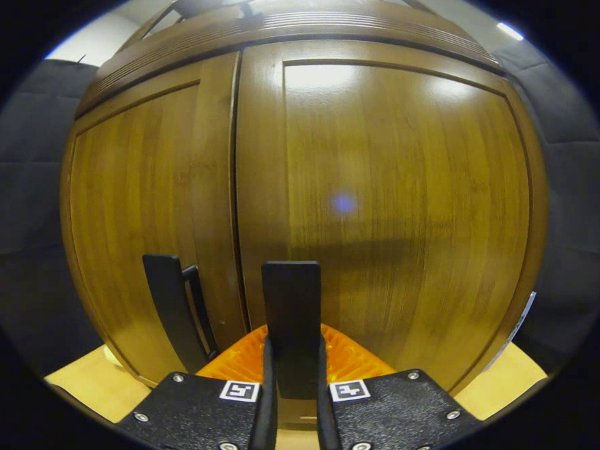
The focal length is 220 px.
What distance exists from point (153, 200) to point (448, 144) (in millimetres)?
243

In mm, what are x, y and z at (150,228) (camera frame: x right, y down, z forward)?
(-126, 3, 155)

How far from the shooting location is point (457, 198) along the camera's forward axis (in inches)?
5.38

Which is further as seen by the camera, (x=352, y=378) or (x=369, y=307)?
(x=369, y=307)

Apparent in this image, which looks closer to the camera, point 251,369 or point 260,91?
point 251,369

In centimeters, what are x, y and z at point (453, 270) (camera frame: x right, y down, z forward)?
(12.6, 4.2, 14.4)

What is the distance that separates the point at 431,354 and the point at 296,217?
0.677ft

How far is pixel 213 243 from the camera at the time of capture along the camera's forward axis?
14.9 centimetres

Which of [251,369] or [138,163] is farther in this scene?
[138,163]

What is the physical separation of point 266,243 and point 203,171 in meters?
0.075

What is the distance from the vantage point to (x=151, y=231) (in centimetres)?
15.5

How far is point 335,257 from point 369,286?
38 mm

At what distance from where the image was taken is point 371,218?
143 millimetres

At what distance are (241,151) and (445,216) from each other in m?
0.158

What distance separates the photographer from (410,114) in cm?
13.1

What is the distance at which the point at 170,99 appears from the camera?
5.48 inches

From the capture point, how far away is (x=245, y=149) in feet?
0.462

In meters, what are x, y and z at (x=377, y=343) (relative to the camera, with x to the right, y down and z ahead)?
(0.068, 0.116, 0.157)

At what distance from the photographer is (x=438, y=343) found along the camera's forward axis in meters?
0.155

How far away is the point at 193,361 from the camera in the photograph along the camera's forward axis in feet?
0.410

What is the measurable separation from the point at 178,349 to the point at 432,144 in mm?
262
